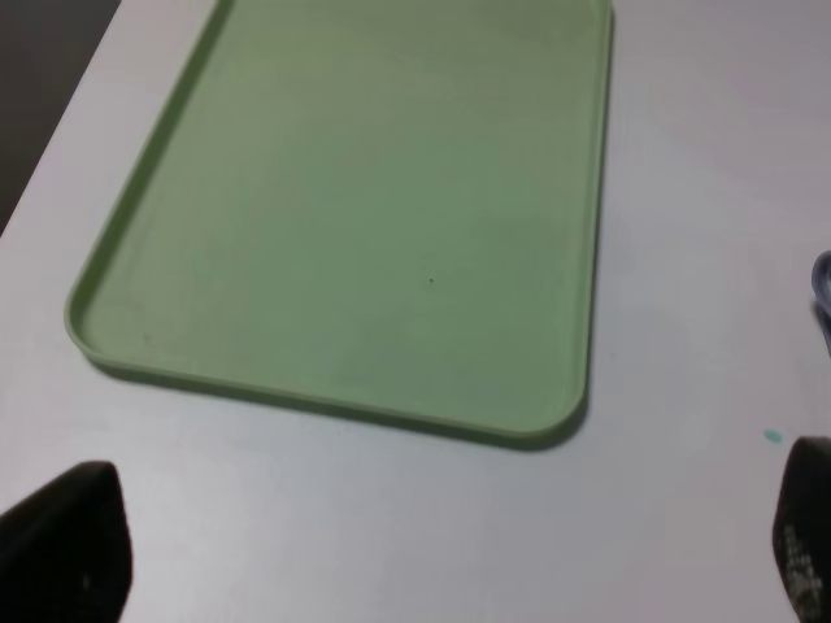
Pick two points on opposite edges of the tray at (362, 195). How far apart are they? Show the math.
Real span ≈ 27.4 cm
Edges: (123, 193), (597, 226)
Span in pixels = √((597 − 123)² + (226 − 193)²) = 475 px
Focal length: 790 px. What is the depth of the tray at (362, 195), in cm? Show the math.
Depth = focal length × real span ÷ span in pixels = 790 × 27.4 ÷ 475 = 45.6 cm
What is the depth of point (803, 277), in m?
0.452
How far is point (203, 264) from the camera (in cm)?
43.7
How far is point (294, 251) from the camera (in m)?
0.444
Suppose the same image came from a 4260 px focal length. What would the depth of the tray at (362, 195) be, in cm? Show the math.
Depth = focal length × real span ÷ span in pixels = 4260 × 27.4 ÷ 475 = 245.7 cm
